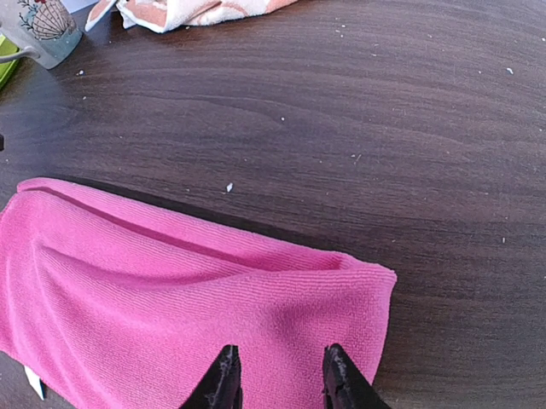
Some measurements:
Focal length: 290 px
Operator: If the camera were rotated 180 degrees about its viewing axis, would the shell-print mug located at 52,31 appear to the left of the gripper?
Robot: no
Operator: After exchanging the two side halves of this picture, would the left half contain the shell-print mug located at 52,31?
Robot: no
